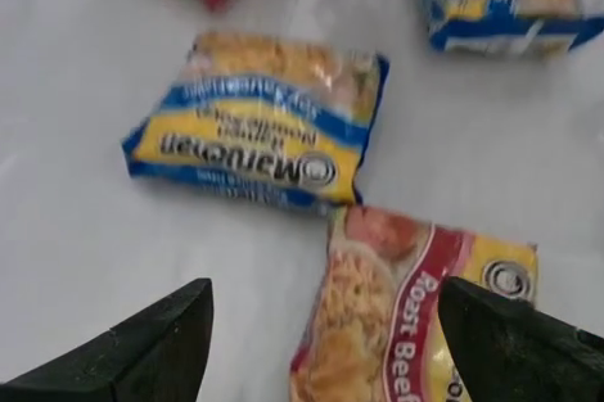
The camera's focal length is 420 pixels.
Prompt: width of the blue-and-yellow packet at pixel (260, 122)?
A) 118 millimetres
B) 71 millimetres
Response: A) 118 millimetres

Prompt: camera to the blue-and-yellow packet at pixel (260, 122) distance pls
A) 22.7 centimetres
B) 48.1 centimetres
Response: A) 22.7 centimetres

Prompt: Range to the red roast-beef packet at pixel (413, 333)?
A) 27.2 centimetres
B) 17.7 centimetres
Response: B) 17.7 centimetres

